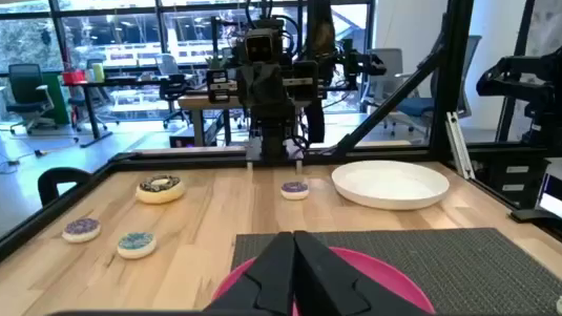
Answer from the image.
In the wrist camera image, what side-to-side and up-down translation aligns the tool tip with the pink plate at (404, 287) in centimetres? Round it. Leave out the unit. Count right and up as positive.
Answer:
(12, -14)
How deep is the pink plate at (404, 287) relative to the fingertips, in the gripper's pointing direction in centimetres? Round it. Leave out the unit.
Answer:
17
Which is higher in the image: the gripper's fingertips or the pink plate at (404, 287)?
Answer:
the gripper's fingertips
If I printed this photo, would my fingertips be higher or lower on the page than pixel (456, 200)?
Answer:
lower
